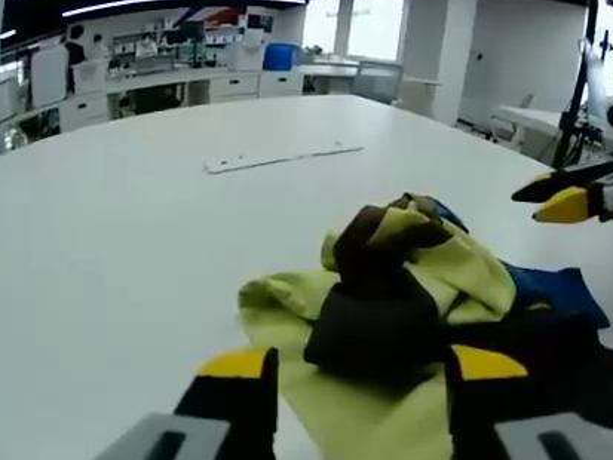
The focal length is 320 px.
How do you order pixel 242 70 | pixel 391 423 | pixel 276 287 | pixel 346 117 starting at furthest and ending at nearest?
pixel 242 70, pixel 346 117, pixel 276 287, pixel 391 423

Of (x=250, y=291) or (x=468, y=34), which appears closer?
(x=250, y=291)

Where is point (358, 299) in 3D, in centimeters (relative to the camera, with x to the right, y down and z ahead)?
(3.3, 4.5, 19.9)

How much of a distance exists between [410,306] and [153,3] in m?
6.721

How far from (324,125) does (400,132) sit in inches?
7.27

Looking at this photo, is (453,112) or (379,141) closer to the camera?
(379,141)

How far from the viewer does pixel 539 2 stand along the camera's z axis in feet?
8.509

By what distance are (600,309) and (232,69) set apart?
2641 millimetres

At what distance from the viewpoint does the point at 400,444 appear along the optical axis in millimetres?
139

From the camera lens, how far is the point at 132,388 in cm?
16.6

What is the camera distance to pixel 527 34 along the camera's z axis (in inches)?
116.65

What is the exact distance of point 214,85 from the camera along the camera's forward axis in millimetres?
2097

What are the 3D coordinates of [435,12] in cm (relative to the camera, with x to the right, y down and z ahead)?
(158.6, -289.8, 314.8)

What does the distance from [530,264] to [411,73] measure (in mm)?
4358

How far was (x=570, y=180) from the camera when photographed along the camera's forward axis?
0.224 metres

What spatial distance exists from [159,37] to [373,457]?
20.496ft

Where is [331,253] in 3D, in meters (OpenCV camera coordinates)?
(0.019, 0.017, 0.235)

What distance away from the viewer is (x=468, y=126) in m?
4.090

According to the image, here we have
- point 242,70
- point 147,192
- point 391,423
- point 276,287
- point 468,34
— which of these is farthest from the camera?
point 468,34

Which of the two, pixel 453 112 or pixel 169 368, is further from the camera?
pixel 453 112

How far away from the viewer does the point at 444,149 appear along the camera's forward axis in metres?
0.621

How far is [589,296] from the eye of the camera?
0.730 ft

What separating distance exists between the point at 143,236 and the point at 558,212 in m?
0.405
